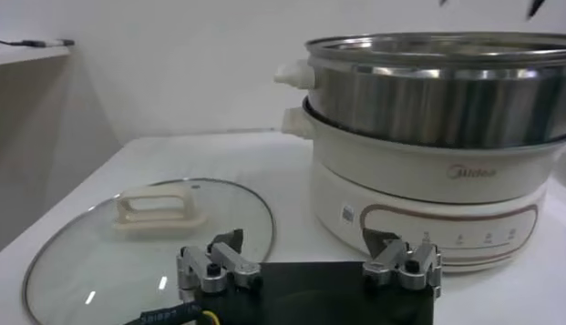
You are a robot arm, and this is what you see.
Query: Which one is closer to the lens, the point at (x=274, y=255) or the point at (x=36, y=55), in this image?
Result: The point at (x=274, y=255) is closer.
Query: Estimate the camera's range to the point at (x=520, y=85). Roughly is fine.
Result: 0.21 m, roughly.
Query: What's the as-the-crow-flies distance from the point at (x=208, y=13) to the point at (x=426, y=99)? Roughly is fine.
Result: They're about 0.53 m apart.
Query: Depth reading at the point at (x=208, y=13)? Roughly is fine.
Result: 0.61 m, roughly.
Query: From the camera's point of view, is the point at (x=509, y=281) more than 0.2 m away?
Result: yes
Query: Which is nearer to us in this shot, the point at (x=441, y=14) or the point at (x=426, y=99)?
Result: Going with the point at (x=426, y=99).
Query: What is the direct line distance between the point at (x=509, y=281) and the point at (x=441, y=14)? Roughly is fine.
Result: Straight line: 0.55 m.
